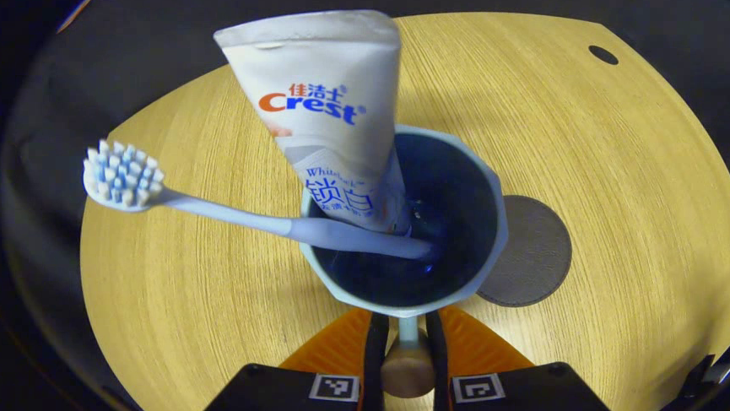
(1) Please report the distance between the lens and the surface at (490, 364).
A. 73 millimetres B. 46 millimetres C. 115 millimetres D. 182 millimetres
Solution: A
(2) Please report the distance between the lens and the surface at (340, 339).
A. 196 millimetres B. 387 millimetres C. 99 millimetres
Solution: C
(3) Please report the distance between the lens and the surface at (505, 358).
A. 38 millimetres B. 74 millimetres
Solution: B
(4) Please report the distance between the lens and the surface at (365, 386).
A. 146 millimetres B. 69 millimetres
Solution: B
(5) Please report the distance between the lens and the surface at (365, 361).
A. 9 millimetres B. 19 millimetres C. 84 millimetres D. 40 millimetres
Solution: C
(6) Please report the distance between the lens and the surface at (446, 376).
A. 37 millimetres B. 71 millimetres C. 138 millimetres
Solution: B
